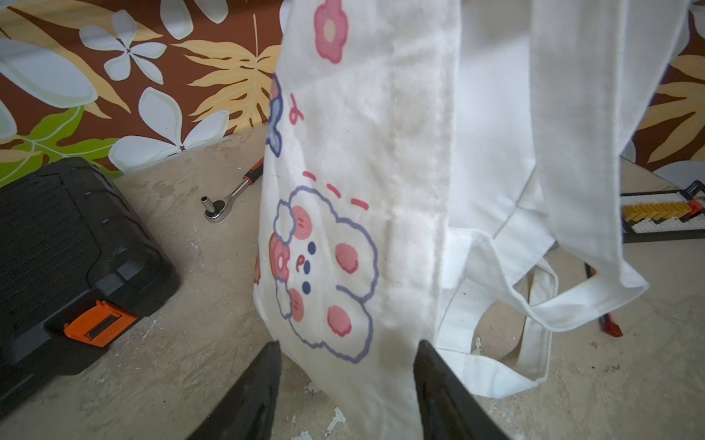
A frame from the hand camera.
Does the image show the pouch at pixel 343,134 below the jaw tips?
No.
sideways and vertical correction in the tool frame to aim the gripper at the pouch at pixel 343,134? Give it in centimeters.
The gripper should go 0.3cm left and 6.9cm up.
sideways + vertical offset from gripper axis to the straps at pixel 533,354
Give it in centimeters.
Move 19.1cm right and 14.8cm down.
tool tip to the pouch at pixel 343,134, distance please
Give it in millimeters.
About 86mm straight-line.
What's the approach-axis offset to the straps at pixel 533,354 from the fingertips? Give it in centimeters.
Something like 10.6cm.
